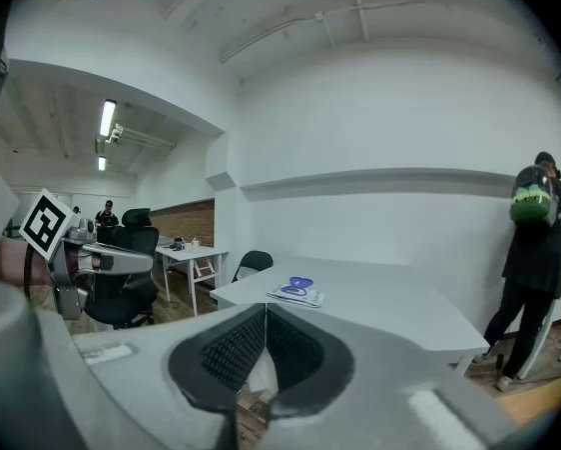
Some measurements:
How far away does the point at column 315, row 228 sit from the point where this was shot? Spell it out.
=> four feet
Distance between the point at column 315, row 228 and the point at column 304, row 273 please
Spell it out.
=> two feet
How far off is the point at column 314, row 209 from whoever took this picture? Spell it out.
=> four feet
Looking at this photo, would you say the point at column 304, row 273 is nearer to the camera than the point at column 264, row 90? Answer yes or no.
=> yes
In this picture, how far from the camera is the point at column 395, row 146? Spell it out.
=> three feet
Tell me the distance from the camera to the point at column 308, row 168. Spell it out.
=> four feet
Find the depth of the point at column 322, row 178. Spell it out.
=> four feet
